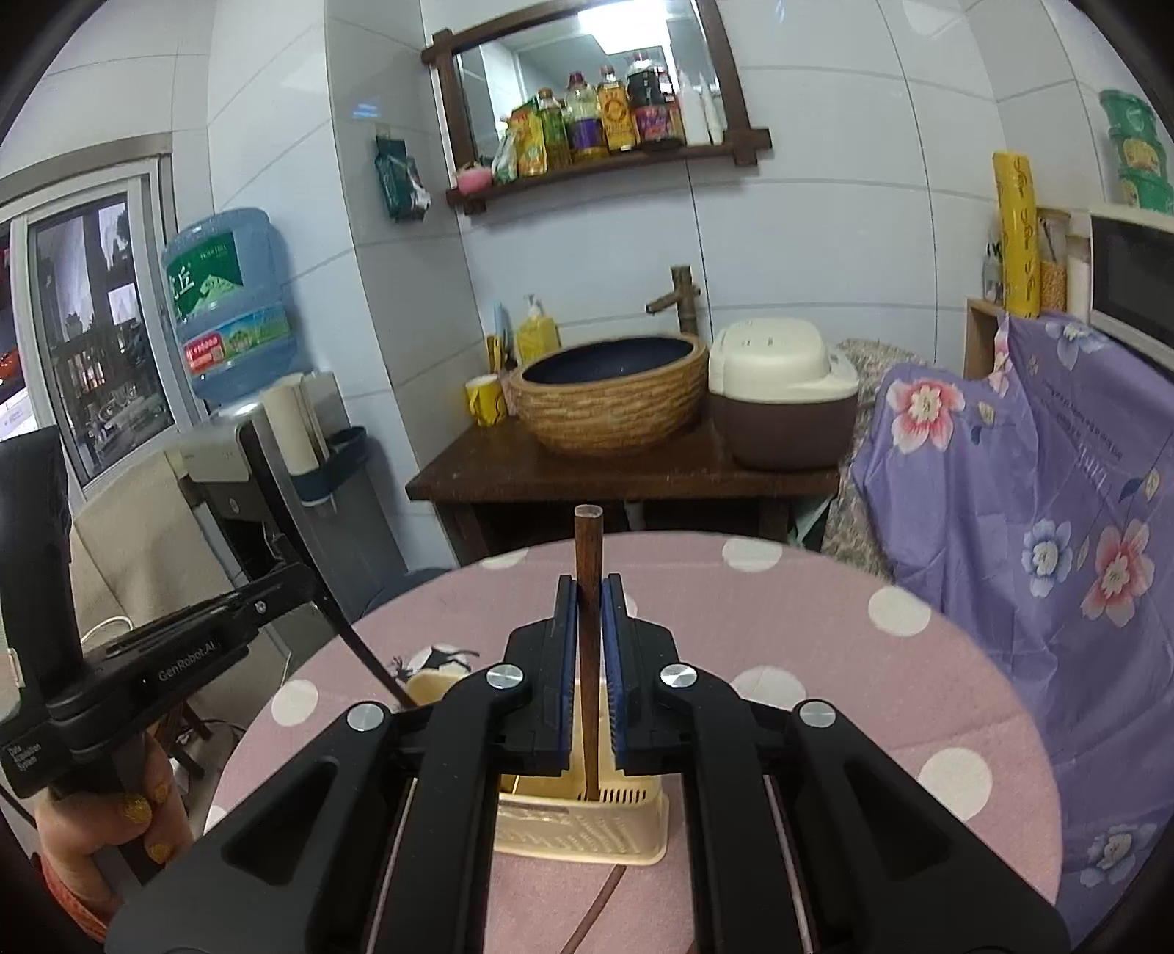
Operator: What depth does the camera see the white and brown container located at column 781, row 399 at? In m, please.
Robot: It's about 0.56 m away.
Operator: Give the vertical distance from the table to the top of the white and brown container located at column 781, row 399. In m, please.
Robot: Its top is 0.19 m up.
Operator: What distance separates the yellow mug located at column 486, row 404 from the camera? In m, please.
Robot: Approximately 1.05 m.
